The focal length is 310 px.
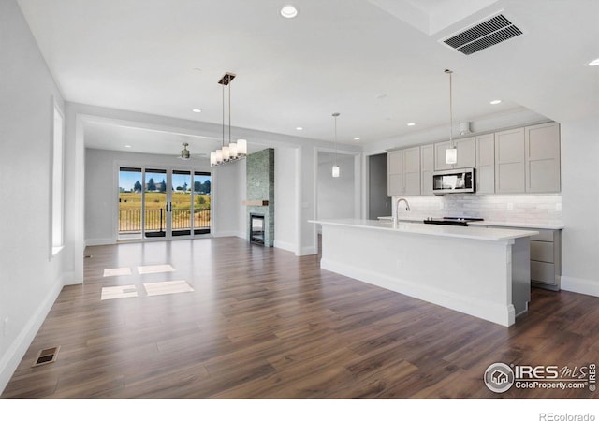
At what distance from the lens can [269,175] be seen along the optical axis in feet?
27.9

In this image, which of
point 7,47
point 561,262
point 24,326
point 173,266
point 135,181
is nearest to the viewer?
point 7,47

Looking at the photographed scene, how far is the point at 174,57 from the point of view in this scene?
3.11m

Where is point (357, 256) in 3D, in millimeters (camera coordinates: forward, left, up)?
(4863, -918, -727)

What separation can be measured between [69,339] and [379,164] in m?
7.35

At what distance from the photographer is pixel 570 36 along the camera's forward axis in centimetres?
222

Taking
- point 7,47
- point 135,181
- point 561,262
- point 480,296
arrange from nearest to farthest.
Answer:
1. point 7,47
2. point 480,296
3. point 561,262
4. point 135,181

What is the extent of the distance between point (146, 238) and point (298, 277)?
663cm

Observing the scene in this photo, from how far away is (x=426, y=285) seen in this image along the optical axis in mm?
3840

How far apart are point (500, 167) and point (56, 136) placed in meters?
6.58

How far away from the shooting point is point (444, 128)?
19.6 ft

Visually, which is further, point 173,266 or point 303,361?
point 173,266

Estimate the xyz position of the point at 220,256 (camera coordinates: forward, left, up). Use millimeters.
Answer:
(6828, 1742, -1020)

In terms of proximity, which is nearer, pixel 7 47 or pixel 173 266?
pixel 7 47

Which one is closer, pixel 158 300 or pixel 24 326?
pixel 24 326

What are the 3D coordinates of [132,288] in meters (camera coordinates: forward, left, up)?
(4.35, 2.35, -1.10)

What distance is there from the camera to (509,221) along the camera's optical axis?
5121mm

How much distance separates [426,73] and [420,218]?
143 inches

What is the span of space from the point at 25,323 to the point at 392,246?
3.99m

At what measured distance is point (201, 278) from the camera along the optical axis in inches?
193

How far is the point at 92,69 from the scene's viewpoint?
3.40m

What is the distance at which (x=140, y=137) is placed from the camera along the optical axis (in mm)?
7207

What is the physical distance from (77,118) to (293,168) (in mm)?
4518
